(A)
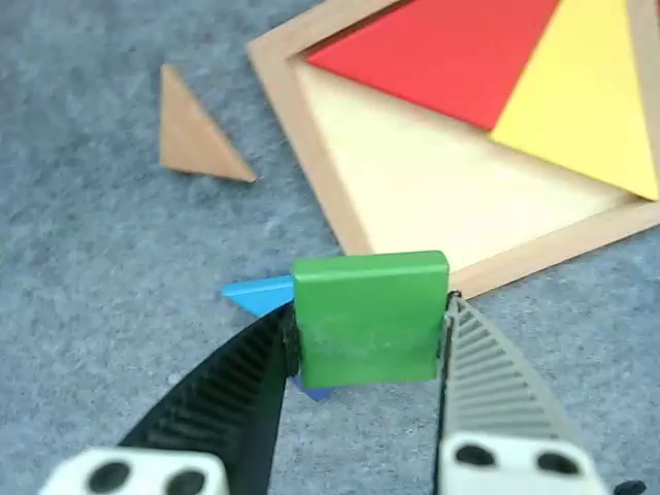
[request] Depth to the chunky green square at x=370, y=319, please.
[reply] roughly 0.123 meters
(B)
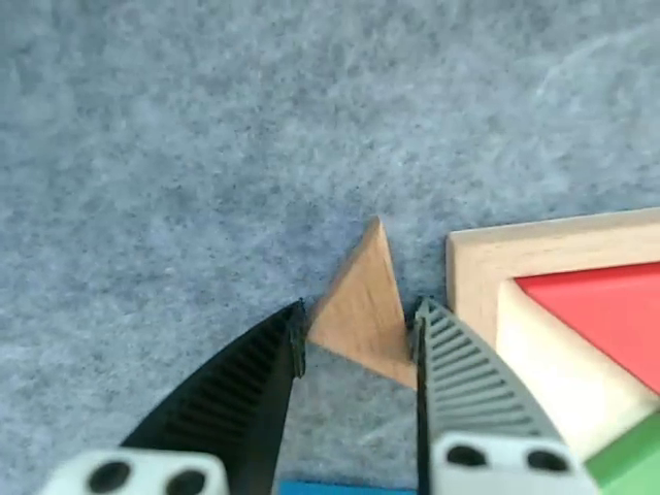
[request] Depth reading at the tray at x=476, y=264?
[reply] roughly 0.106 meters
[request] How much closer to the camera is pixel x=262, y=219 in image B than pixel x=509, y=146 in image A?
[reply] 0.062 meters
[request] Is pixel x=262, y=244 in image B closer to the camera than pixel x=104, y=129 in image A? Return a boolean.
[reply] true
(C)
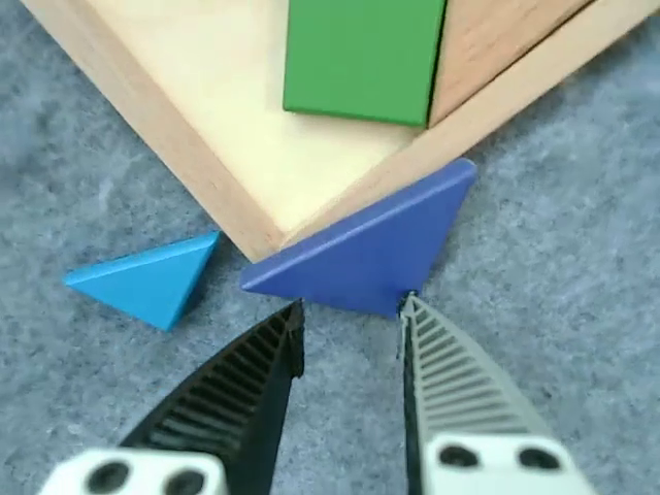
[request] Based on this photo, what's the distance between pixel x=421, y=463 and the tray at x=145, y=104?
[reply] roughly 0.104 meters
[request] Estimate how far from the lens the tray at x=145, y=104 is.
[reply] roughly 0.119 meters
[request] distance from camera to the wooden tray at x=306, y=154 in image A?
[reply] roughly 0.164 meters
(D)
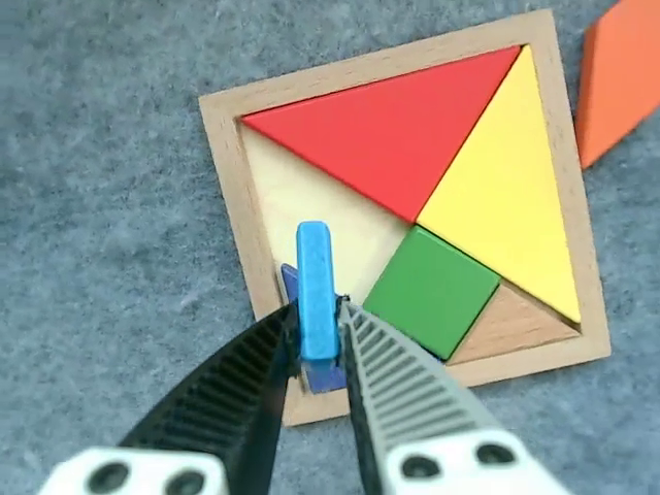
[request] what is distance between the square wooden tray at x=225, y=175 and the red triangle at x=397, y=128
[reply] roughly 0.061 meters
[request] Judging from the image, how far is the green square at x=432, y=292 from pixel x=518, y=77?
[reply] roughly 0.077 meters
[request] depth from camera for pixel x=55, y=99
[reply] roughly 0.167 meters
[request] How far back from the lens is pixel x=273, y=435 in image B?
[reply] roughly 0.102 meters
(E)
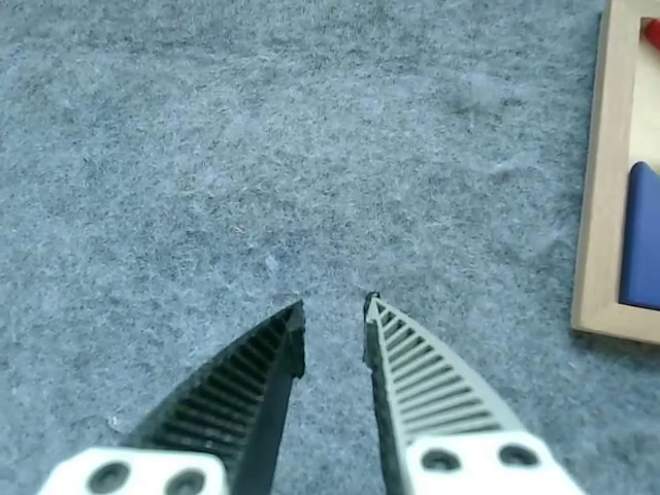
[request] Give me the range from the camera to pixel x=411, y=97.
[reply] roughly 0.178 meters
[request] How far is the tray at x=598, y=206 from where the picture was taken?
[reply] roughly 0.154 meters
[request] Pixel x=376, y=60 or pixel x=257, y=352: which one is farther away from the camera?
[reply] pixel x=376, y=60
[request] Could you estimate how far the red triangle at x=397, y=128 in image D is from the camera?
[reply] roughly 0.157 meters
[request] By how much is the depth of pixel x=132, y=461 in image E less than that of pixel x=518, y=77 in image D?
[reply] 0.080 meters
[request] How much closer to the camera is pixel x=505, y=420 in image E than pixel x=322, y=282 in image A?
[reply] 0.037 meters
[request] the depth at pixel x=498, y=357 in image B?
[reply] roughly 0.098 meters
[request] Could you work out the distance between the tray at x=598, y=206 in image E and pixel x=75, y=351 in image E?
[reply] roughly 0.192 meters
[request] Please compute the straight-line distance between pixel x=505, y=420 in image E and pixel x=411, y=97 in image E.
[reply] roughly 0.131 meters
